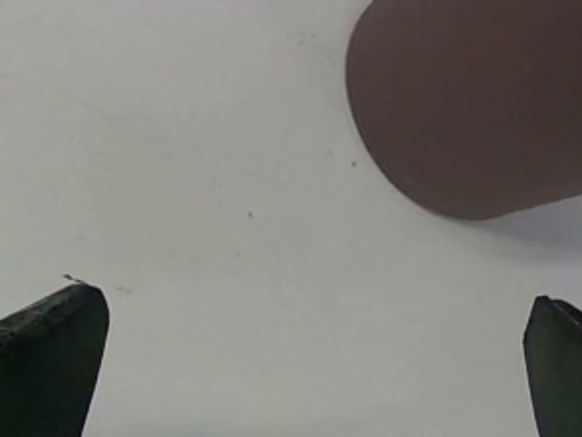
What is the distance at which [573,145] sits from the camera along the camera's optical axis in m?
0.334

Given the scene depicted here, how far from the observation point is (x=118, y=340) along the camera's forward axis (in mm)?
356

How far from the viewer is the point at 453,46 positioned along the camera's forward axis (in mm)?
350

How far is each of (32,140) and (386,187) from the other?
7.61 inches

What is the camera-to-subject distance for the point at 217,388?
0.372 m

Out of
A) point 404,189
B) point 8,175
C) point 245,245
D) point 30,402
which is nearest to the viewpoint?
point 30,402

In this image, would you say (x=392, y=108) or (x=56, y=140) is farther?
(x=392, y=108)

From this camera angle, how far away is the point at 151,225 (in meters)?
0.376

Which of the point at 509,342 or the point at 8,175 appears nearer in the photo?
the point at 8,175

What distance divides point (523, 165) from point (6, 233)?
0.236m

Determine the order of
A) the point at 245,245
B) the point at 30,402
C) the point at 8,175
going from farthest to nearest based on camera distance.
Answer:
1. the point at 245,245
2. the point at 8,175
3. the point at 30,402

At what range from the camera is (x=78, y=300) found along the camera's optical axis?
0.465 feet

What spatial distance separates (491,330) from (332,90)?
171 mm

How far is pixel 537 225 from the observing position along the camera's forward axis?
0.502 metres

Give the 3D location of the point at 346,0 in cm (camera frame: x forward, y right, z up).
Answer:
(46.9, 3.4, 13.1)

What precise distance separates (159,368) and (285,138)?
0.140 meters

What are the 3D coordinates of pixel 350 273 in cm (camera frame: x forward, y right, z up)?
(42.3, 3.3, -3.0)

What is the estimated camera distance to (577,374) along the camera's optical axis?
116mm

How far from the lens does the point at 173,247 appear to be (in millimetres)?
379

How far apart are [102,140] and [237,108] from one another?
0.075 m

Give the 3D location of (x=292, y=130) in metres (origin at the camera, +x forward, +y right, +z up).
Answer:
(0.427, 0.002, 0.048)

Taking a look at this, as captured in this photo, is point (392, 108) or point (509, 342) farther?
point (509, 342)

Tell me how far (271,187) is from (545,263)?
0.199 meters
